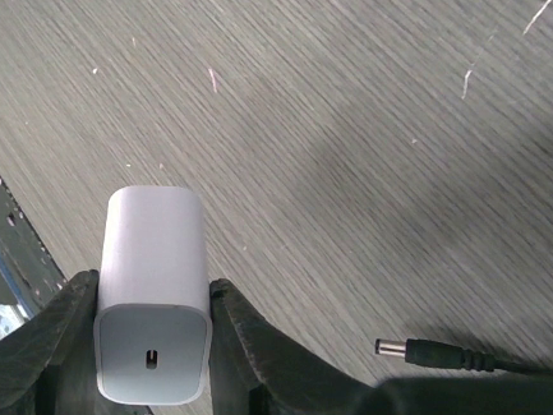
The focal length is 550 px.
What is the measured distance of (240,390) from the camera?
3.19 inches

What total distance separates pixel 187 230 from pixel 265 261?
90 millimetres

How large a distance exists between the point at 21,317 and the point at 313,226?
0.864 ft

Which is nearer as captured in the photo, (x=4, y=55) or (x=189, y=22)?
(x=189, y=22)

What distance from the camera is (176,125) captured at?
24.1cm

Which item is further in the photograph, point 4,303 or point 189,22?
point 4,303

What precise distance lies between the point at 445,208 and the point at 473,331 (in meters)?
0.041

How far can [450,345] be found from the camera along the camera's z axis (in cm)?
19.5

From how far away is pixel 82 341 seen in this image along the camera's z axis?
11.0 centimetres

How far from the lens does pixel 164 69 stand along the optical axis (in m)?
0.236

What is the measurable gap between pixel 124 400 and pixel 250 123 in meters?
0.119

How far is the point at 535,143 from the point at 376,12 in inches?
2.36

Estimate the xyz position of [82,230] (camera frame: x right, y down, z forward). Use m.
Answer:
(-0.112, 0.013, 0.305)

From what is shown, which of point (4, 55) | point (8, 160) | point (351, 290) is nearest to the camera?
point (351, 290)

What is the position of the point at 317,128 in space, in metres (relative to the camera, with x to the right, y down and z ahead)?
(0.013, -0.028, 0.202)

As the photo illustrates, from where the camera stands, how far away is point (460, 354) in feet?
0.602

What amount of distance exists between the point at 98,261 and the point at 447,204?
0.638ft

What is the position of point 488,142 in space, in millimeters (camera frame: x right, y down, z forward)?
(59, -18, 172)

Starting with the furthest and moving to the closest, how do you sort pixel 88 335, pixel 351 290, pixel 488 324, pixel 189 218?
pixel 351 290 > pixel 488 324 > pixel 189 218 > pixel 88 335

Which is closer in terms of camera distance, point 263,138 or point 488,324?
point 488,324

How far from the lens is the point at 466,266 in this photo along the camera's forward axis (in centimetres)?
18.5

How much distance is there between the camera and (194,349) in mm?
131

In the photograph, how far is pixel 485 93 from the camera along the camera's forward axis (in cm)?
16.9
